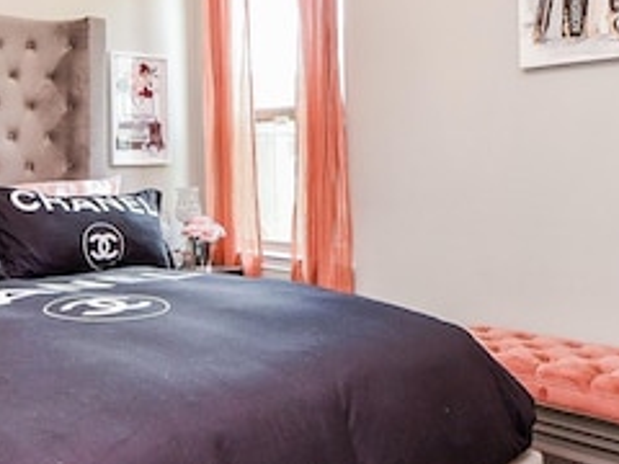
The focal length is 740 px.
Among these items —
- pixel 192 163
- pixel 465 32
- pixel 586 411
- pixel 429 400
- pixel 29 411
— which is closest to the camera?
pixel 29 411

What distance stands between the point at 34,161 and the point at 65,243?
37.6 inches

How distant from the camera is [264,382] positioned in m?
1.50

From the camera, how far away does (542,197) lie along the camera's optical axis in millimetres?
3063

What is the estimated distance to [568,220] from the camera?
3.01 metres

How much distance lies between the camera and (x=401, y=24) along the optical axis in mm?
3344

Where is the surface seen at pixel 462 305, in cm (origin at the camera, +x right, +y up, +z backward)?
(60, -29, -332)

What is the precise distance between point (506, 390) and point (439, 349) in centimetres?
25

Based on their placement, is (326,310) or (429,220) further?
(429,220)

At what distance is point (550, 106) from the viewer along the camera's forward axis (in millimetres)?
3003

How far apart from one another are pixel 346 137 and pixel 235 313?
173 cm

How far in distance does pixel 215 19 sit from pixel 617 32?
197cm

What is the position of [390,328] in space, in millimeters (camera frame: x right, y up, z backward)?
(180, -227, -1924)

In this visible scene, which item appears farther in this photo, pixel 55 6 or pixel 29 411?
pixel 55 6

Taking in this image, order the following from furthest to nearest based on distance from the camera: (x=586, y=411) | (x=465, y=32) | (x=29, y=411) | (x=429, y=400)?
(x=465, y=32) → (x=586, y=411) → (x=429, y=400) → (x=29, y=411)

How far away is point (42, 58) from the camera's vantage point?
331 cm

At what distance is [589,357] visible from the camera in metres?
2.76

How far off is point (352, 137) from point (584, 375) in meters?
1.44

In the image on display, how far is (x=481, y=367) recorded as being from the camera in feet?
6.62

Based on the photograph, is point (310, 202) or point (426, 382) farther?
point (310, 202)

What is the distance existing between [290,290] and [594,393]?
37.6 inches

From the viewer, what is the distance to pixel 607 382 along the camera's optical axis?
8.22ft

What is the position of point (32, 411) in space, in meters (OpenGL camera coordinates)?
(-0.48, -0.31, -1.23)
